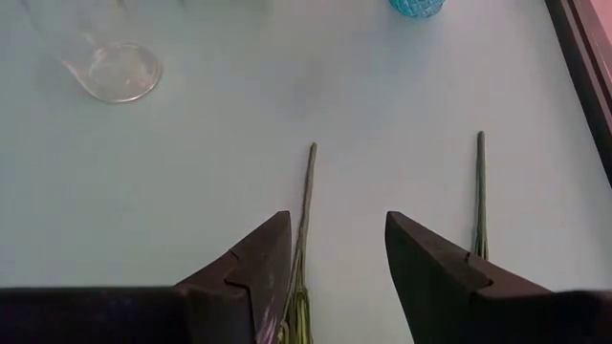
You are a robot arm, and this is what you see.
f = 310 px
Looking through the camera, point <25, 66> is about 23.6cm away.
For point <137, 145> versus point <265, 324>, the deeper object is point <137, 145>.
The segment joining point <501, 76> and point <265, 324> has a length of 29.8cm.
The distance between the lens and point <370, 166> is 23.6cm.
The range from the camera to point <173, 265> is 20.0cm.
Seen from the camera, point <501, 76> lies at a depth of 27.6cm.
The camera is separated from point <567, 272> by 22.1cm.
